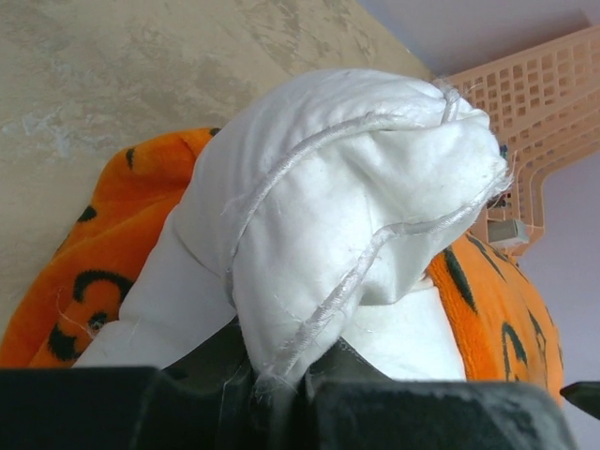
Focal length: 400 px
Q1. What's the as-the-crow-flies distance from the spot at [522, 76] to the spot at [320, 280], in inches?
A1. 27 in

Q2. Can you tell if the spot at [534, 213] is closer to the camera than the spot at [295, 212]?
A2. no

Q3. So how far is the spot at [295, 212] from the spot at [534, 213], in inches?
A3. 37 in

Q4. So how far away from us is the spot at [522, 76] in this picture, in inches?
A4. 25 in

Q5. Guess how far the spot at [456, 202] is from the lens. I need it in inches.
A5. 4 in

